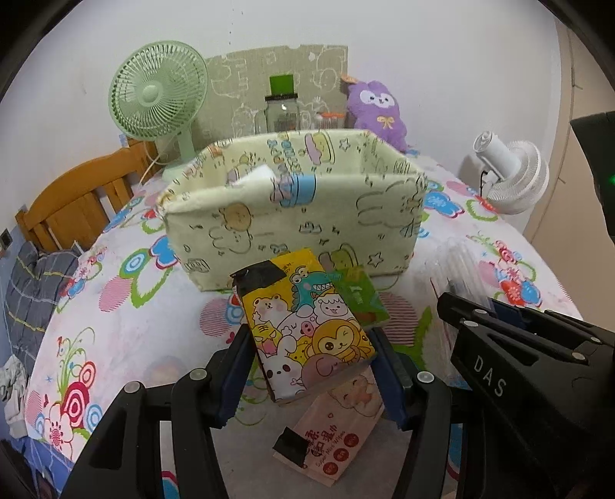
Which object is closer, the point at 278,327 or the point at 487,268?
the point at 278,327

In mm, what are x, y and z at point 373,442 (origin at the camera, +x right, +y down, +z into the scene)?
(39, 107, 112)

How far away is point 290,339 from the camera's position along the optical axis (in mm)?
100

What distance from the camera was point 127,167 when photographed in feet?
1.64

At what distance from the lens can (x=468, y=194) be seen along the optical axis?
33.6 centimetres

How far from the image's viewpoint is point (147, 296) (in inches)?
8.07

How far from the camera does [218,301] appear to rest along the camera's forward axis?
0.20 m

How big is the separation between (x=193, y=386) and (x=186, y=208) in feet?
0.37

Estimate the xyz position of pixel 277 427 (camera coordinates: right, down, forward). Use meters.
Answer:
(-0.020, 0.100, 0.123)

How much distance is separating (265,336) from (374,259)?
12.1 cm

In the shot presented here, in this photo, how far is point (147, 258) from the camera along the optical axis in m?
0.25

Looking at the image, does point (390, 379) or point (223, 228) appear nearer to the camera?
point (390, 379)

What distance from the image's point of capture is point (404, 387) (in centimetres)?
7.0

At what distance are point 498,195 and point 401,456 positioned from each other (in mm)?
787

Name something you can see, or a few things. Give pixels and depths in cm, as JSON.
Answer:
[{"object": "yellow cartoon-animal tissue pack", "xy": [313, 334], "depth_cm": 10.1}, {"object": "green pack", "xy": [359, 294], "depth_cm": 16.5}, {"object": "open cream fabric box", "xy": [292, 215], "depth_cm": 15.3}]

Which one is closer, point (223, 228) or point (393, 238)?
point (223, 228)

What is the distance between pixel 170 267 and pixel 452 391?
0.898 feet

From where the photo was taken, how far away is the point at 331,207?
151 millimetres
